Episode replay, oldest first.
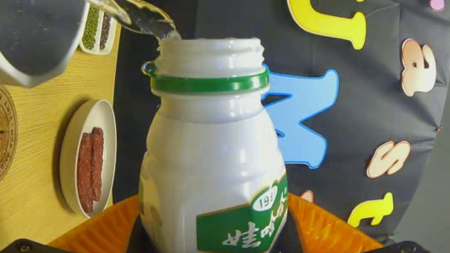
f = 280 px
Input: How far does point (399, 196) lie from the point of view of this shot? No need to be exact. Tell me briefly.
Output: Its depth is about 42 inches.
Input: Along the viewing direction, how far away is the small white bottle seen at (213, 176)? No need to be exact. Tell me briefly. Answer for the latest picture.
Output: I'd estimate 3 inches.
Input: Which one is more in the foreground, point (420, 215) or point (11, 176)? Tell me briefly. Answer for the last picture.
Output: That's point (11, 176).
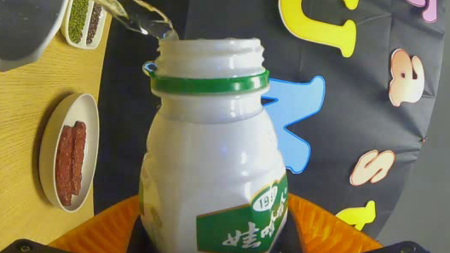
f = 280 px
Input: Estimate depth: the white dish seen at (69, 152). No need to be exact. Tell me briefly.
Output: I'd say 14 inches.
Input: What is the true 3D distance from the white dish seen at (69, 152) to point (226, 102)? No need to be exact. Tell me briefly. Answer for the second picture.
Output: Just about 13 inches.
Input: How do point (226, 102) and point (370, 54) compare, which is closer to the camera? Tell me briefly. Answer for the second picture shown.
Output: Point (226, 102) is nearer.
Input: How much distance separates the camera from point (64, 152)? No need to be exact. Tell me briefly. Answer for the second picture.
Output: 13 inches from the camera.
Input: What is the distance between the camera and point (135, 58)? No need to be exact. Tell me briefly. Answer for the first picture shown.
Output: Point (135, 58) sits about 28 inches away.
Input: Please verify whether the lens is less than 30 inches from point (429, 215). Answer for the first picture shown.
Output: nope
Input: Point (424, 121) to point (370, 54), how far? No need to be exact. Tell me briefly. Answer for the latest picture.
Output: Somewhere around 19 inches.
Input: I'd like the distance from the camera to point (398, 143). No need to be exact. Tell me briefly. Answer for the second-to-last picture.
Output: It's 38 inches away.
